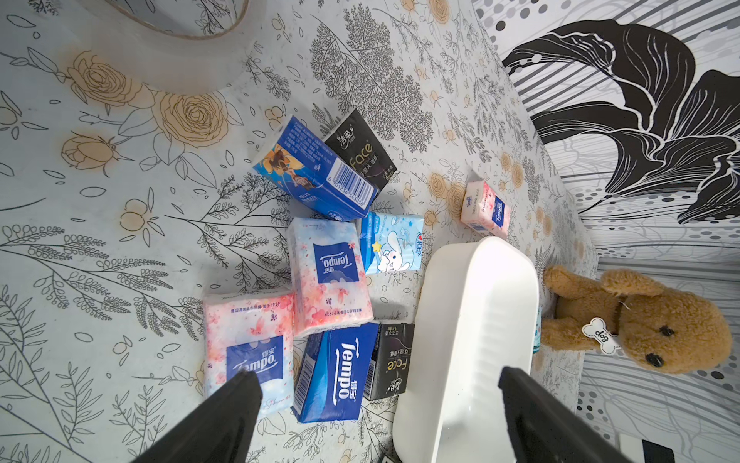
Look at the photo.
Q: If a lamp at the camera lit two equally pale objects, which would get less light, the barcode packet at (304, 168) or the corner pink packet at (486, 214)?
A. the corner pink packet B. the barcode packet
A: A
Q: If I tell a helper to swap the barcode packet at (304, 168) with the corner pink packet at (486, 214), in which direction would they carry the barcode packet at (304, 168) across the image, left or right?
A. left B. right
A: B
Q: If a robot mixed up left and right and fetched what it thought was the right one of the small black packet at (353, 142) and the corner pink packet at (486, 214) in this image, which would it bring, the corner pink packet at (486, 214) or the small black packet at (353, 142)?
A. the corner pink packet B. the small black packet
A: B
